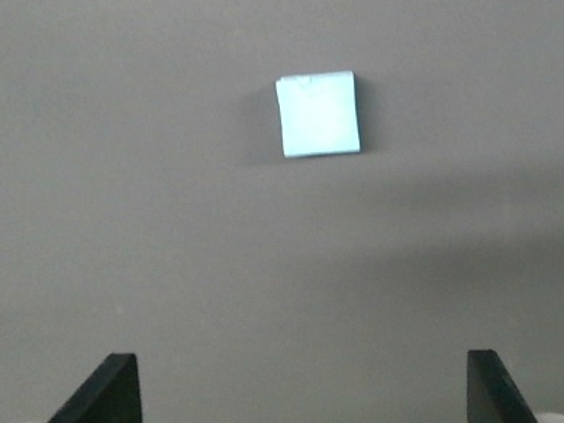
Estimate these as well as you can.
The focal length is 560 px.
Operator: I want to know the distance between the gripper fingertips and the light blue block located at column 315, row 103. Use cm. Roughly is fine.
Robot: About 30 centimetres
